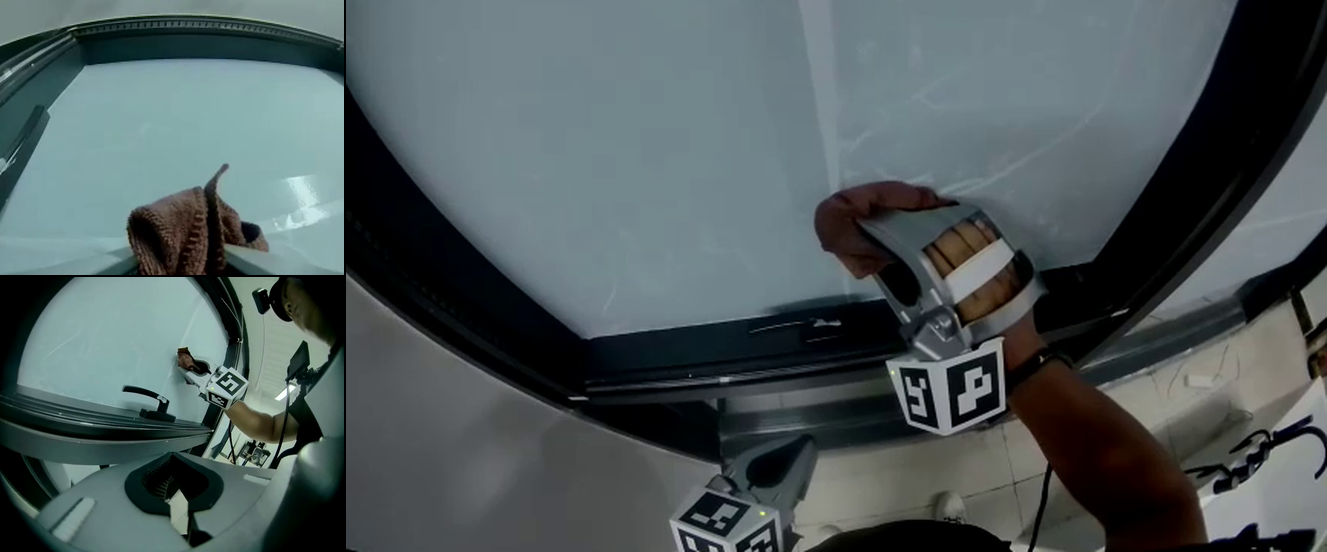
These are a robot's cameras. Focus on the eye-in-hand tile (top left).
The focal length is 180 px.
| the spot at pixel (308, 86) depth from viewpoint | 33.5 centimeters. |
| the spot at pixel (59, 241) depth (from camera) | 11.7 centimeters. |
| less depth (the spot at pixel (234, 39) vs the spot at pixel (298, 170)) | The spot at pixel (298, 170). |
| the spot at pixel (169, 56) depth | 42.6 centimeters. |
| depth of the spot at pixel (336, 222) | 11.7 centimeters. |
| the spot at pixel (336, 222) to the spot at pixel (298, 170) straight line | 6.4 centimeters. |
| the spot at pixel (335, 47) range from camera | 41.0 centimeters. |
